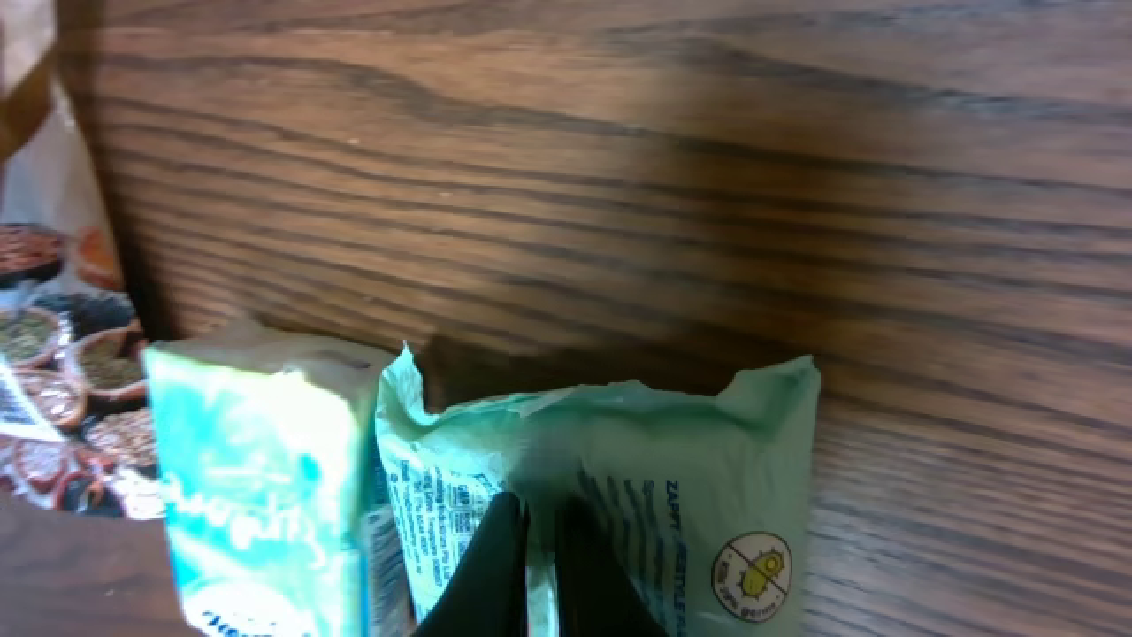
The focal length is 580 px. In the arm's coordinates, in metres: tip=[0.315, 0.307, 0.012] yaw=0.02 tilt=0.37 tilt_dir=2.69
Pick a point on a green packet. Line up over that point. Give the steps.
Green packet: at (685, 466)
Where the gripper would land: (559, 526)
Error right in the picture ≈ 0.019 m
Error up in the picture ≈ 0.016 m
Picture right, in the arm's axes = (cos(yaw), sin(yaw)) = (cos(0.02), sin(0.02)) = (1.000, 0.020)
Picture up, in the arm's axes = (-sin(yaw), cos(yaw)) = (-0.020, 1.000)
Move = error right × picture right + error up × picture up = 0.019 × (1.000, 0.020) + 0.016 × (-0.020, 1.000) = (0.019, 0.016) m
New position = tip + move = (0.315, 0.307) + (0.019, 0.016) = (0.334, 0.323) m
Distance to move = √(0.019² + 0.016²) = 0.025 m
Lined up before the move (within 0.02 m)? 0.025 ≥ 0.02, so no
